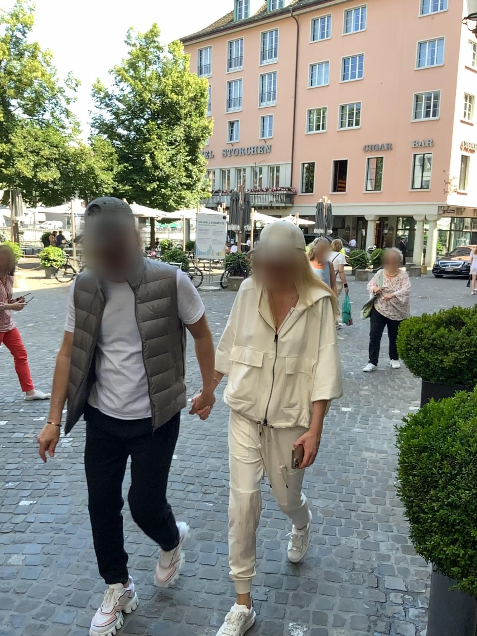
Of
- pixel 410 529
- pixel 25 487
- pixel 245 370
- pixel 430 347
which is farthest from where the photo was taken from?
pixel 430 347

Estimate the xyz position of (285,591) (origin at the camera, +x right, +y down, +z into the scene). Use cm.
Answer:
(21, 126, 243)

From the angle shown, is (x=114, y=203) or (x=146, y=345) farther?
(x=146, y=345)

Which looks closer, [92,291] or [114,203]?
[114,203]

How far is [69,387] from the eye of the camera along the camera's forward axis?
2.10 meters

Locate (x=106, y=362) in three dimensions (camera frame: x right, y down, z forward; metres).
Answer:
(-0.52, 0.18, 2.08)

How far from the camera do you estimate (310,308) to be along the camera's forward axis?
212 centimetres

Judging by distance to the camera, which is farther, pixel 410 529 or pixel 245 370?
pixel 245 370

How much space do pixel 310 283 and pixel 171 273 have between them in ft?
1.84

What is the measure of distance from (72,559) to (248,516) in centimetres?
108

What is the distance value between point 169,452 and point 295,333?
2.29 feet

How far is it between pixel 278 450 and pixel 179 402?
0.46m

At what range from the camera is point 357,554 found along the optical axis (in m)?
2.73

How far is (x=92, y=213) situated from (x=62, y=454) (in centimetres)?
270

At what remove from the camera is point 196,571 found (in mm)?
2553

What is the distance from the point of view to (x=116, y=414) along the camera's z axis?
2121mm

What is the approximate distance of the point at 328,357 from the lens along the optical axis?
2096 millimetres

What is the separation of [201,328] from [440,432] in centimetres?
97

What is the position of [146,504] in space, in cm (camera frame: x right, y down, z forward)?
(-37, 76, 215)

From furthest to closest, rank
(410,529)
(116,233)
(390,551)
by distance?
(390,551) > (116,233) > (410,529)

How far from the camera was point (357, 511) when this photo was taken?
3168 mm

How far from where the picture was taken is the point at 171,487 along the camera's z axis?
3.40 metres

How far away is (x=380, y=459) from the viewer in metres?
3.92
